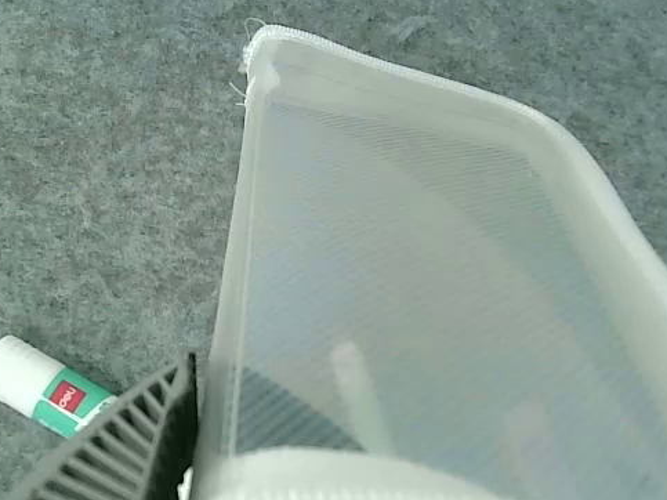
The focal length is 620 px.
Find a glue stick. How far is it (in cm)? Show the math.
Location: (36, 381)
Opposite edges: (27, 416), (59, 361)
Size in pixels = √((59 - 27)² + (416 - 361)²) = 64 px
True size ≈ 1.9 cm
Distance from the camera = focal length · true size / size in pixels = 620 · 1.9 / 64 = 18.4 cm
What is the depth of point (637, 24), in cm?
27.4
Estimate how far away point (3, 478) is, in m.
0.203
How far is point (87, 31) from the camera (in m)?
0.241
